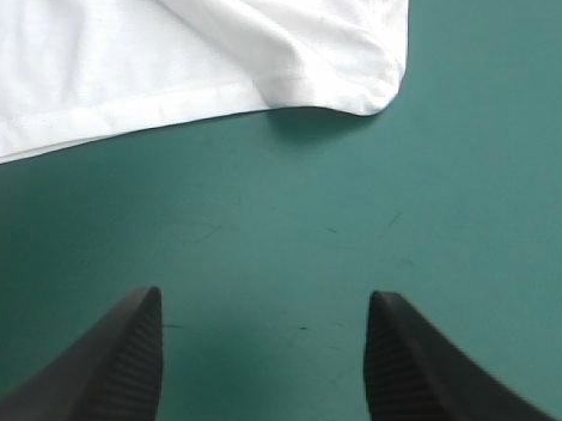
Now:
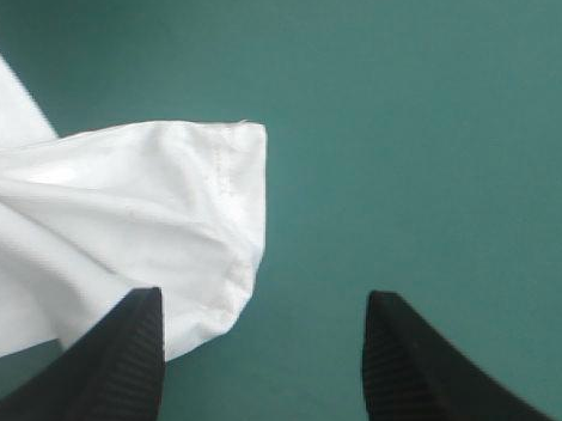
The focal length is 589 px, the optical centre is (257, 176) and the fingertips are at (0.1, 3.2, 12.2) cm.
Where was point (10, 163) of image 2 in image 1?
out of view
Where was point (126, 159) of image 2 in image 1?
out of view
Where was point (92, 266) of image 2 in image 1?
[299, 44]
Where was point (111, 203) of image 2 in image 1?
[310, 11]
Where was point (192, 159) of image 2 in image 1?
[358, 3]
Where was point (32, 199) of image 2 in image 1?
[260, 2]
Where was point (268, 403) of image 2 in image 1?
[408, 167]
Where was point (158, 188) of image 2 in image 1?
[338, 11]
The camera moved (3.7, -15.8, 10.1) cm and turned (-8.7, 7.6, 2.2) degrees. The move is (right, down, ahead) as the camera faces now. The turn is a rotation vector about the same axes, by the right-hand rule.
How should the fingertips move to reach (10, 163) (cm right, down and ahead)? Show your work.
Same point in image 1: out of view, so can't triangulate
Estimated depth ≈ 23.4 cm
Right of the camera = (x - centre x) * depth / focal length = (10 - 257) * 23.4 / 589 = -9.8 cm
Down from the camera = (y - centre y) * depth / focal length = (163 - 176) * 23.4 / 589 = -0.5 cm
Offset = (right, down, depth) - fingertips = (-9.8, -0.5, 23.4) - (0.1, 3.2, 12.2) = (-9.9, -3.7, 11.2) cm
Between the fingers? no
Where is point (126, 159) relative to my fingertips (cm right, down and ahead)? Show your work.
Same point in image 1: out of view, so can't triangulate
Estimated depth ≈ 24.8 cm
Right of the camera = (x - centre x) * depth / focal length = (126 - 257) * 24.8 / 589 = -5.5 cm
Down from the camera = (y - centre y) * depth / focal length = (159 - 176) * 24.8 / 589 = -0.7 cm
Offset = (right, down, depth) - fingertips = (-5.5, -0.7, 24.8) - (0.1, 3.2, 12.2) = (-5.6, -3.9, 12.6) cm
Between the fingers? no
